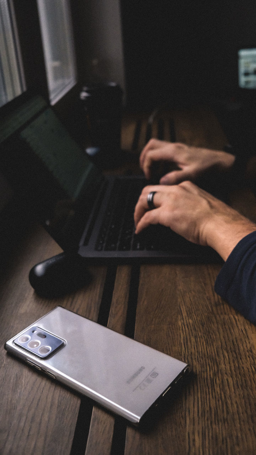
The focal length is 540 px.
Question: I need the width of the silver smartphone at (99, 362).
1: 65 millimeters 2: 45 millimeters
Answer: 1

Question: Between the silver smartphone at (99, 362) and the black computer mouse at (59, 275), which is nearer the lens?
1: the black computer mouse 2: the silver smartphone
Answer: 2

